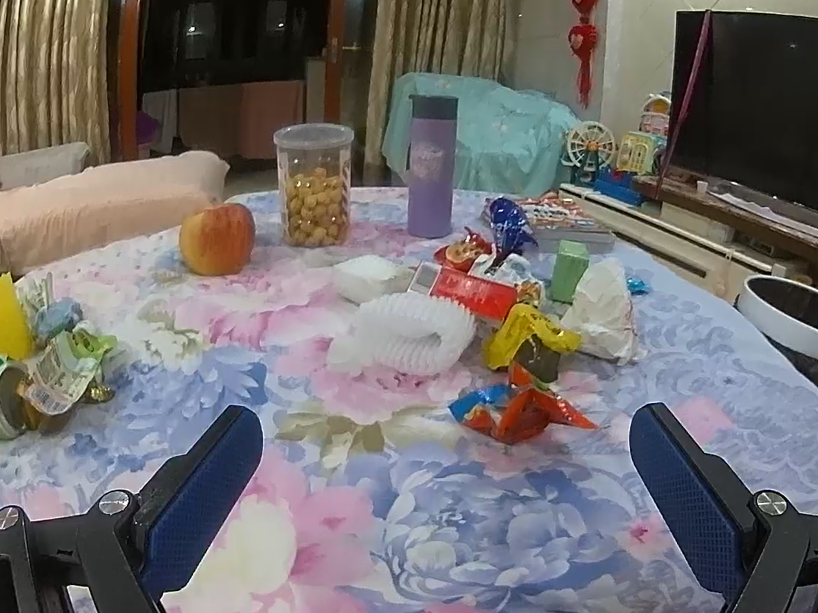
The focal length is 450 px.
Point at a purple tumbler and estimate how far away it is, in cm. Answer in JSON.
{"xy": [431, 167], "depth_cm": 58.3}
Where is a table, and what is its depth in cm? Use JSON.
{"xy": [449, 538], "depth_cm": 19.1}
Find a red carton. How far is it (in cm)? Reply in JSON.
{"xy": [475, 292], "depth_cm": 35.0}
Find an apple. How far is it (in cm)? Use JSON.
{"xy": [218, 238], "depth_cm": 43.8}
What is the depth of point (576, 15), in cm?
213.2
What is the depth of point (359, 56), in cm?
265.7
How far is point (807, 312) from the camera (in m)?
0.461
